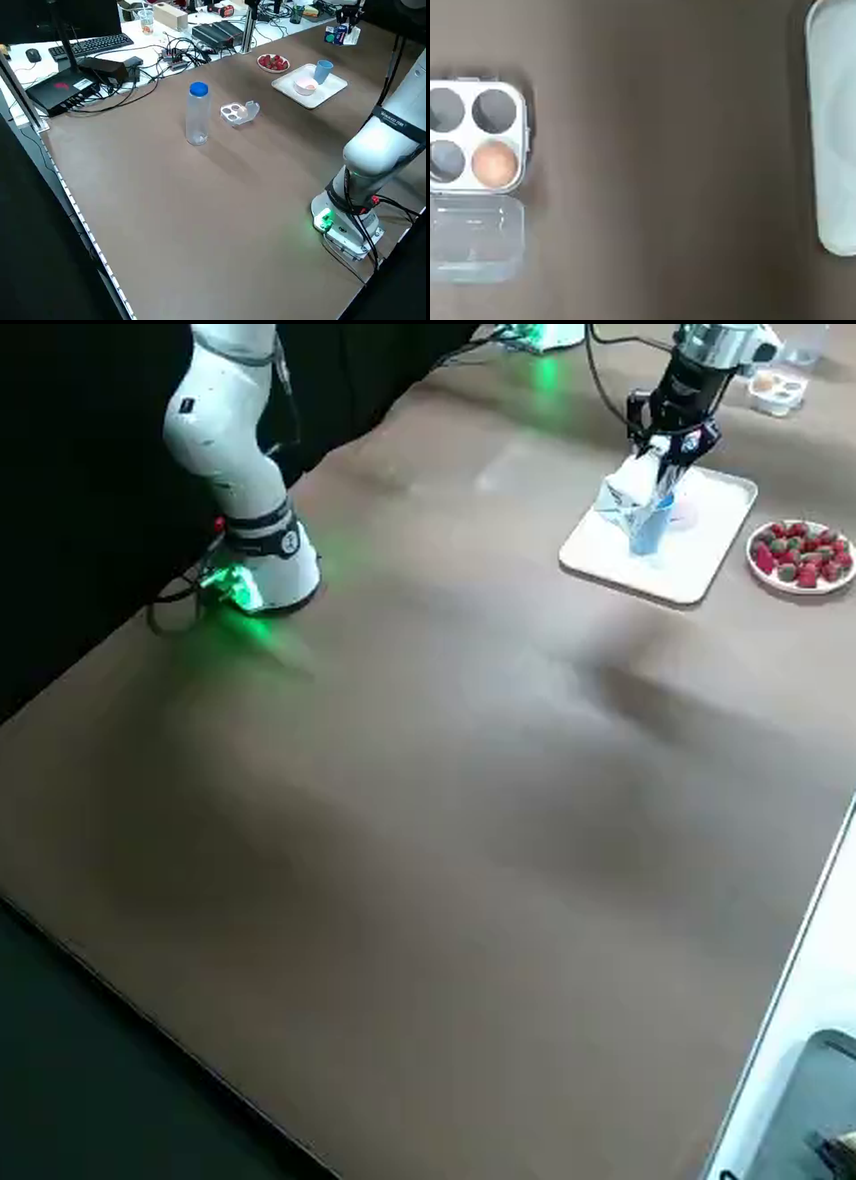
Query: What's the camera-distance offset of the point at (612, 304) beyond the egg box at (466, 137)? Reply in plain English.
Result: Subtracting the depth of the egg box at (466, 137) from that of the point at (612, 304) gives 8.0 centimetres.
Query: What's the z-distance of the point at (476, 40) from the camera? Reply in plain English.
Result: From the lens, the point at (476, 40) is about 53.2 centimetres away.
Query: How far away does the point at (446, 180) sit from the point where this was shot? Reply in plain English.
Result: The point at (446, 180) appears at a camera distance of 51.8 centimetres.
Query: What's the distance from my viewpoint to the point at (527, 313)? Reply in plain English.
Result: The point at (527, 313) has a depth from the camera of 57.7 centimetres.
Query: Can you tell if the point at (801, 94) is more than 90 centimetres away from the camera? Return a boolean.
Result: false
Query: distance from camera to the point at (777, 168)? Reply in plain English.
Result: From where the picture was taken, the point at (777, 168) is about 61.5 centimetres away.
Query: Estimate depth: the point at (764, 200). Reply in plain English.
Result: The distance between the lens and the point at (764, 200) is 61.7 centimetres.
